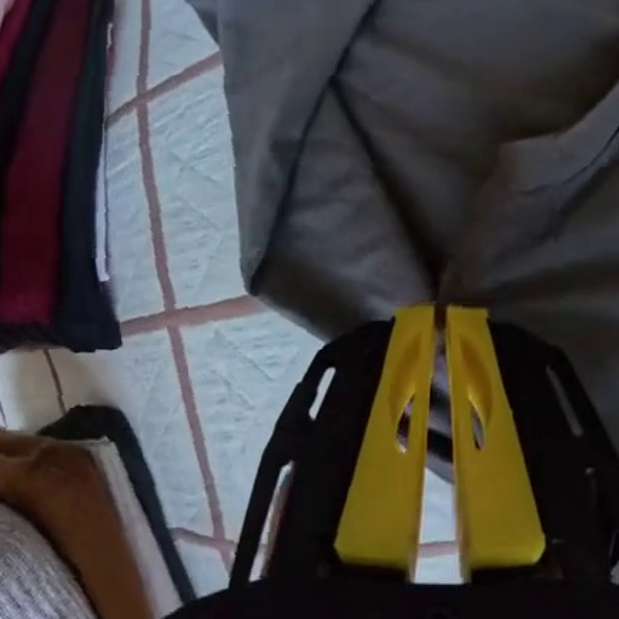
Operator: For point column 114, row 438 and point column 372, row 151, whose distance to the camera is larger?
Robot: point column 114, row 438
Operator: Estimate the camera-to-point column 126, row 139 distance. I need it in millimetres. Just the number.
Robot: 314
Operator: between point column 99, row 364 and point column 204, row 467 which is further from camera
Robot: point column 99, row 364
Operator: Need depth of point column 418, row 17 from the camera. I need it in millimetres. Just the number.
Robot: 194
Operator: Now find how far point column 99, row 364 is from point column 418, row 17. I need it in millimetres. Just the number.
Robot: 364
